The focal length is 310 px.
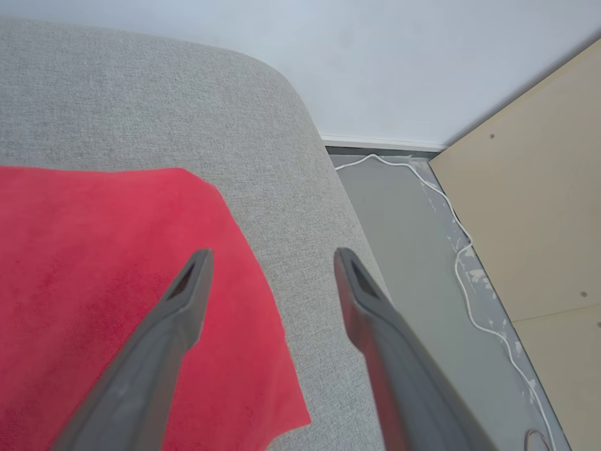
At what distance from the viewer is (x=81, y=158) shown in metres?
0.19

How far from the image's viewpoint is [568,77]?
0.70 metres

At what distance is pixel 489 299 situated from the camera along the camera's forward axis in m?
0.84

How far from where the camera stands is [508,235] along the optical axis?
2.718ft

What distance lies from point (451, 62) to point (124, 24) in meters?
0.59

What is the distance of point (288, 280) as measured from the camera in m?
0.24

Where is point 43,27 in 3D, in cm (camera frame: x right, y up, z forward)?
(-20.9, 16.2, 22.8)

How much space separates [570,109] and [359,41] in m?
0.55

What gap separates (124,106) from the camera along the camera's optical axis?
0.745 ft

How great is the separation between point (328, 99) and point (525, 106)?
0.53 metres

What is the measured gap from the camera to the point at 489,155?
86.5cm

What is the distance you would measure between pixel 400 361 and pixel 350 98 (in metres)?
0.64

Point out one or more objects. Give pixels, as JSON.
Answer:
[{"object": "floor", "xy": [402, 219]}]

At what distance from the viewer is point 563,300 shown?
2.405ft

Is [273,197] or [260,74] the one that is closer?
[273,197]

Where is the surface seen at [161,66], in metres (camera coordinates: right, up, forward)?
(-0.126, 0.145, 0.270)

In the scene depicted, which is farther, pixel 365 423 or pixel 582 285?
pixel 582 285
